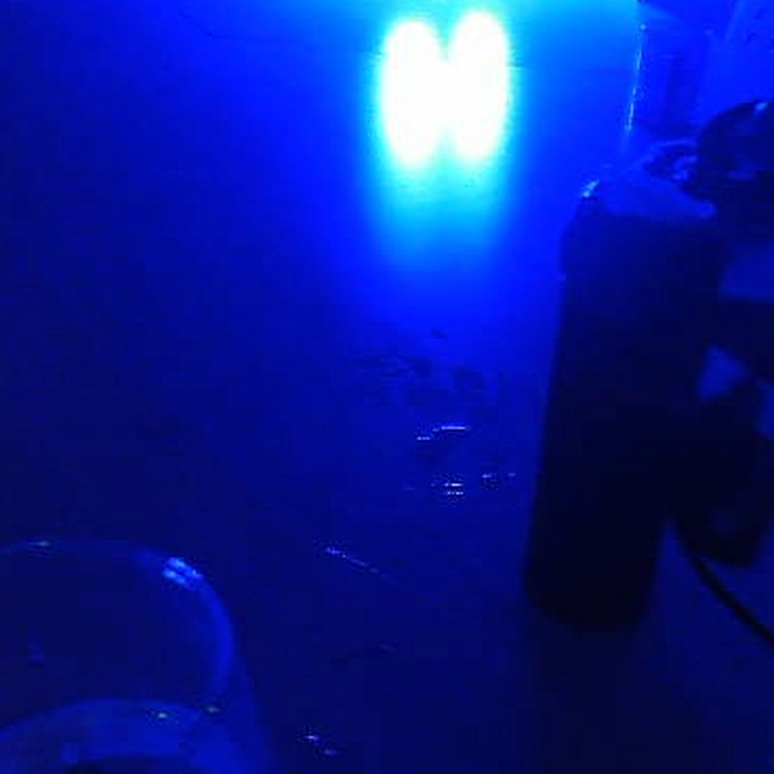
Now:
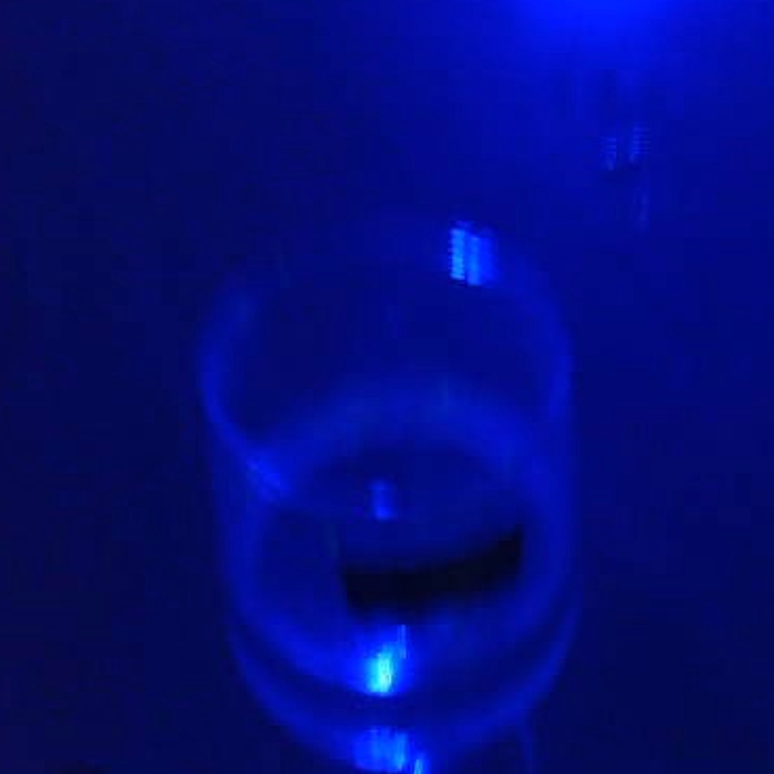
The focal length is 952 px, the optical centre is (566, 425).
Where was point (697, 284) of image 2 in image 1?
[510, 564]
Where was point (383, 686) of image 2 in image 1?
out of view
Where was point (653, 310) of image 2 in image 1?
[466, 594]
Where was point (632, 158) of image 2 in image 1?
[445, 447]
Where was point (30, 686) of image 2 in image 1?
out of view
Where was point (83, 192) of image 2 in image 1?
out of view
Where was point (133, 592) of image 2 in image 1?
out of view
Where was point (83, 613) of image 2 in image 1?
out of view
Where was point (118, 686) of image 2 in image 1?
out of view
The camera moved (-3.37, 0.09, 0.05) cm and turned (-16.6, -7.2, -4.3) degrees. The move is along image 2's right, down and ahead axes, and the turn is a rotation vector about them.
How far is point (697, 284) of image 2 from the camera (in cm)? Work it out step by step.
Same point in image 1: (510, 564)
Lens distortion: small
Without the rotation = (510, 564) rotated by (16.6, 7.2, 4.3) degrees = (631, 286)
Parallax in x = 631 - 697 = -66 px
Pixels from centre = 631 - 566 = 65 px
Depth = (focal length * move right - pixels from centre * move ahead) / parallax = (952 * (-3.37) - 65 * 0.05) / (-66) = (-3208.24 - 3.25) / (-66) = -3211.49 / (-66) = 48.7 cm
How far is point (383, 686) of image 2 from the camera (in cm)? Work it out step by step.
Same point in image 1: out of view, so can't triangulate
Estimated depth ~ 17.9 cm
